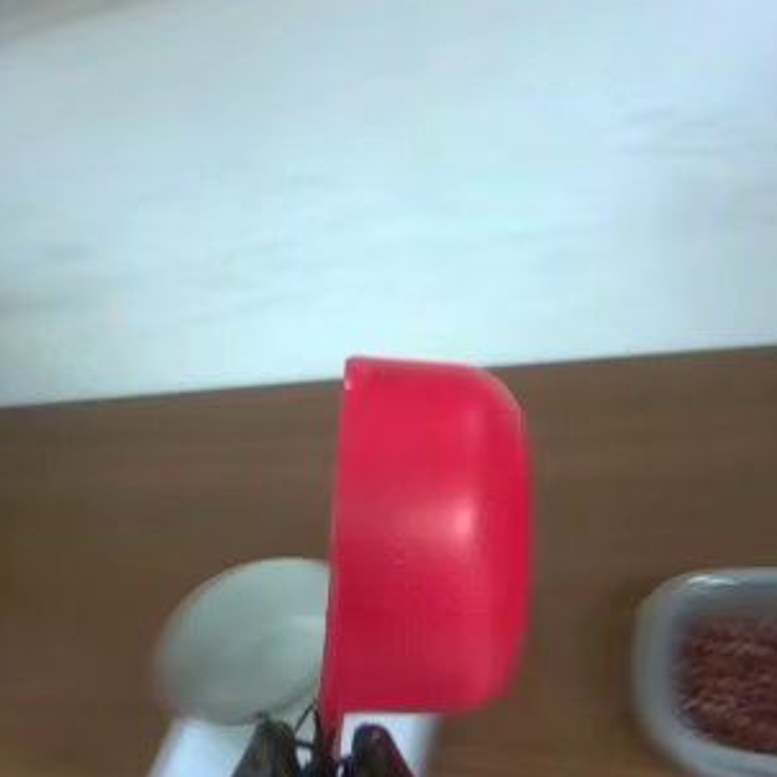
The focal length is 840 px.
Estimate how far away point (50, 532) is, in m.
0.76
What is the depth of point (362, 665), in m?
0.09
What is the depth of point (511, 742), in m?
0.48
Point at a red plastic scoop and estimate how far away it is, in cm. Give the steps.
Location: (432, 491)
Edges: (419, 712), (442, 364)
Size in the image = √((442 − 419)² + (712 − 364)²) = 349 px
Actual size ≈ 4.1 cm
Depth = focal length × actual size ÷ size in the image = 840 × 4.1 ÷ 349 = 9.9 cm
